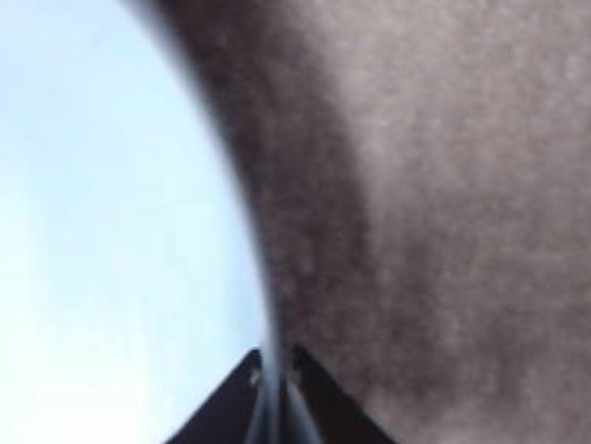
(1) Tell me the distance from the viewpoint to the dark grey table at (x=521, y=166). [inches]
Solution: 5.0in
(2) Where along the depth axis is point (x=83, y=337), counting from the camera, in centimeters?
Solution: 15.6cm
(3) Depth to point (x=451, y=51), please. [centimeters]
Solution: 13.1cm
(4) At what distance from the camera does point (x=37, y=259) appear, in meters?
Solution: 0.159m
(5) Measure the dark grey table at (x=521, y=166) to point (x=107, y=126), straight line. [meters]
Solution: 0.084m
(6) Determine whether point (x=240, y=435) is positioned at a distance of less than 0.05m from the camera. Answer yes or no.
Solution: No
